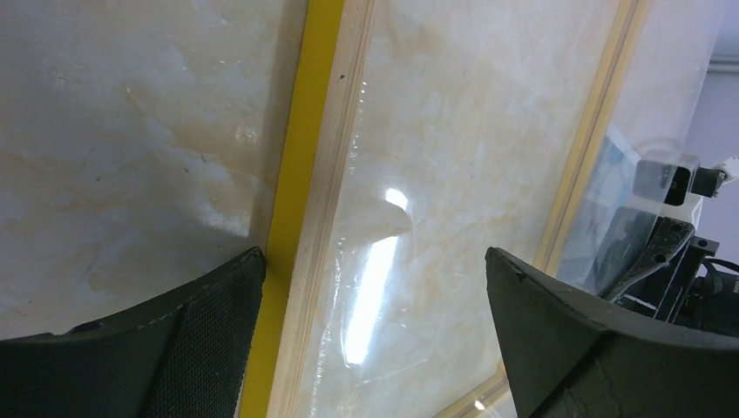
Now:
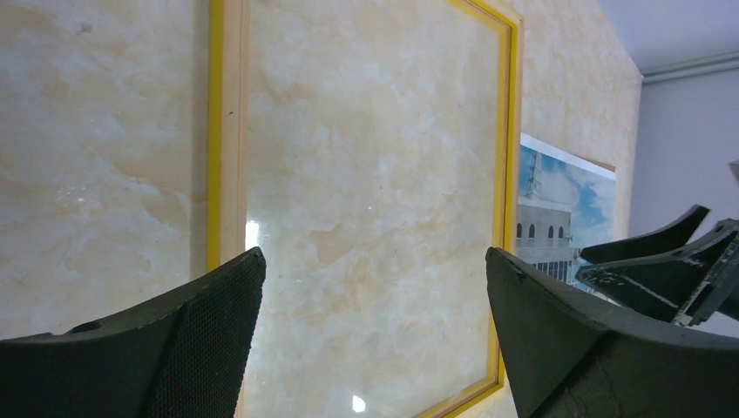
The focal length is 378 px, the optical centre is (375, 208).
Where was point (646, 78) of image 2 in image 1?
[707, 66]
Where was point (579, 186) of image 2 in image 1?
[624, 181]
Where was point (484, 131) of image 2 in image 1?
[574, 114]
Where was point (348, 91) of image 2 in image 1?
[472, 47]
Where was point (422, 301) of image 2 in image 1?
[472, 301]
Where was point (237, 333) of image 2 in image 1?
on the gripper
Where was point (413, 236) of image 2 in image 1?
[484, 233]
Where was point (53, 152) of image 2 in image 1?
[78, 105]
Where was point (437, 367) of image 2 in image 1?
[466, 364]
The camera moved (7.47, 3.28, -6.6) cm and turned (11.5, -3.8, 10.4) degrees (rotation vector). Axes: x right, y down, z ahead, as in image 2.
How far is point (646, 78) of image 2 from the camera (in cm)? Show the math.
Match in image 1: (707, 66)
Lens distortion: small
Corrected for the turn = (707, 66) rotated by (-11.5, 3.8, -10.4) degrees = (704, 84)
Parallax in x = 704 - 646 = 58 px
Pixels from centre = 704 - 375 = 329 px
Depth = (focal length * move right - pixels from centre * move ahead) / parallax = (378 * 7.47 - 329 * (-6.6)) / 58 = (2823.66 - (-2171.4)) / 58 = 4995.06 / 58 = 86.1 cm
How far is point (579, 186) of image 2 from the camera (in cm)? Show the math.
Match in image 1: (624, 181)
Lens distortion: small
Corrected for the turn = (624, 181) rotated by (-11.5, 3.8, -10.4) degrees = (657, 208)
Parallax in x = 657 - 579 = 78 px
Pixels from centre = 657 - 375 = 282 px
Depth = (focal length * move right - pixels from centre * move ahead) / parallax = (378 * 7.47 - 282 * (-6.6)) / 78 = (2823.66 - (-1861.2)) / 78 = 4684.86 / 78 = 60.1 cm
